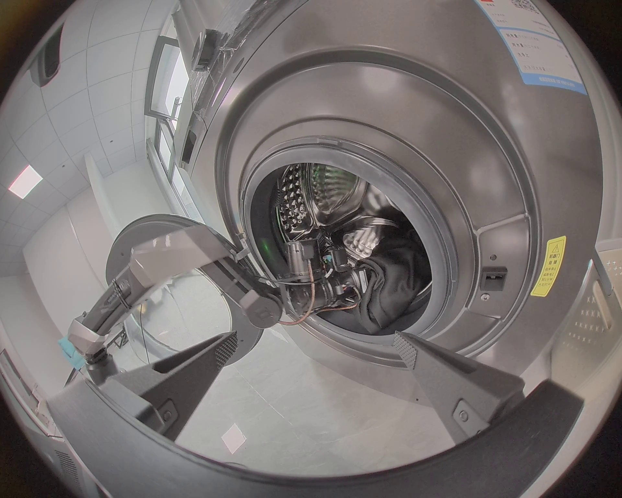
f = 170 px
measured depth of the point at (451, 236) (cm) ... 10.6
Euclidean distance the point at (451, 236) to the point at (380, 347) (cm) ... 22.8
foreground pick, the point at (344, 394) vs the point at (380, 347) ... point at (380, 347)
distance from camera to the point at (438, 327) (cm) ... 15.5
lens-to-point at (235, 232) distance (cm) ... 34.5
